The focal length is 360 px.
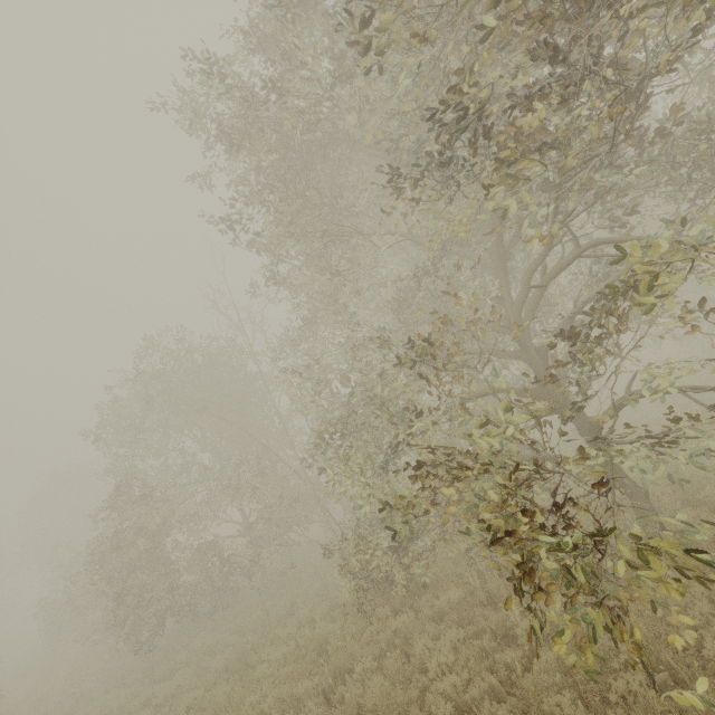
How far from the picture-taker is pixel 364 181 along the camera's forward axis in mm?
10312

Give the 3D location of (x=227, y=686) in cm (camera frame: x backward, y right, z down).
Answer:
(-955, -348, 879)

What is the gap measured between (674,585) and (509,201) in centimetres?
404

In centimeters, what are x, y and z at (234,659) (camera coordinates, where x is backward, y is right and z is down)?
(-1030, -356, 871)

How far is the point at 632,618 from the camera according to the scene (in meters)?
3.21

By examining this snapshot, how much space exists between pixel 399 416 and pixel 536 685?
4545 millimetres

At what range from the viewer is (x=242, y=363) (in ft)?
57.6

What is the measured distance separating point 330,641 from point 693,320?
1018 centimetres

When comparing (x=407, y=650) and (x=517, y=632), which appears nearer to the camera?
(x=517, y=632)

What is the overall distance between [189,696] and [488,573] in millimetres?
8643

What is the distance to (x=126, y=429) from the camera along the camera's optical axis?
665 inches

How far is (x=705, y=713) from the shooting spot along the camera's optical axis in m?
4.31

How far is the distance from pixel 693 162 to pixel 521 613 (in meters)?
8.40

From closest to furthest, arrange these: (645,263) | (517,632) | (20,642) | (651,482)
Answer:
(645,263), (651,482), (517,632), (20,642)

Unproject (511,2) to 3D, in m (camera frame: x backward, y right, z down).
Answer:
(-3.03, 1.30, -3.00)

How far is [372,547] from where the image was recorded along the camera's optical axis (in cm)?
991

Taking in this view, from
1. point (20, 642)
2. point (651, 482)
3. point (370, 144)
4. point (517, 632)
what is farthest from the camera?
point (20, 642)

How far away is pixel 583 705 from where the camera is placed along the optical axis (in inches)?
205

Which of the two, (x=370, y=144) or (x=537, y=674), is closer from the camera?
(x=537, y=674)

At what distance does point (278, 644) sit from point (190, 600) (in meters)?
6.65

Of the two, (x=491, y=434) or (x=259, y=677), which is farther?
(x=259, y=677)

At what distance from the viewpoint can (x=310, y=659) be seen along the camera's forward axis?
27.6 feet

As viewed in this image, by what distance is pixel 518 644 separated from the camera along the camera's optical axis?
683 cm
